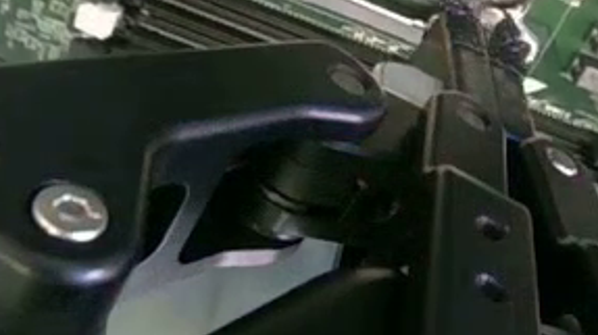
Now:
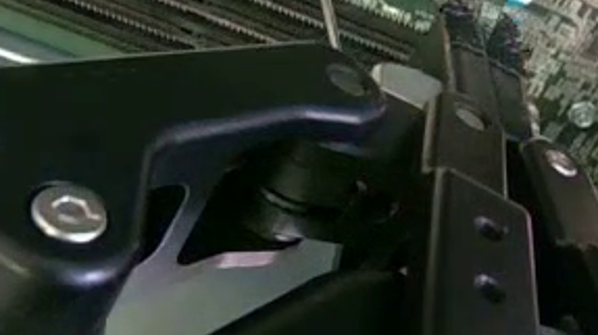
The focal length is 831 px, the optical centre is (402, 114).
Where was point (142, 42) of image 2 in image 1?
hidden
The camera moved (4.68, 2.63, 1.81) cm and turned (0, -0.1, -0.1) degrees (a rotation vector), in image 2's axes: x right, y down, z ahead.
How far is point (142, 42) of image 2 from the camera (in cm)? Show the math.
Match in image 1: hidden, so can't triangulate
Estimated depth ≈ 22.5 cm
